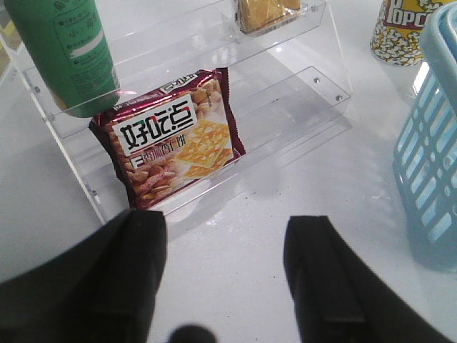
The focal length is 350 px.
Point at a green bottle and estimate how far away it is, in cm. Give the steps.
Position in the image: (61, 32)
Edge pixels: (35, 64), (102, 30)
Size in the image = sqrt((102 - 35)^2 + (64 - 30)^2) = 75 px
Actual size: about 6.4 cm
Distance from the camera = focal length * actual size / size in the image = 350 * 6.4 / 75 = 29.9 cm
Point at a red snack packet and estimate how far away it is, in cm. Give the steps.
Position in the image: (172, 136)
Edge pixels: (114, 166), (228, 105)
Size in the image = sqrt((228 - 114)^2 + (166 - 105)^2) = 129 px
Actual size: about 13.4 cm
Distance from the camera = focal length * actual size / size in the image = 350 * 13.4 / 129 = 36.4 cm
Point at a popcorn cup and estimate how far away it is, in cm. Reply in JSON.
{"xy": [402, 18], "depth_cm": 49.9}
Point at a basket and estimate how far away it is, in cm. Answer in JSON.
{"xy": [425, 146], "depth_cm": 35.5}
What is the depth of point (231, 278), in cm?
35.9
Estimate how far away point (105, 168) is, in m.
0.440
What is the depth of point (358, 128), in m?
0.483
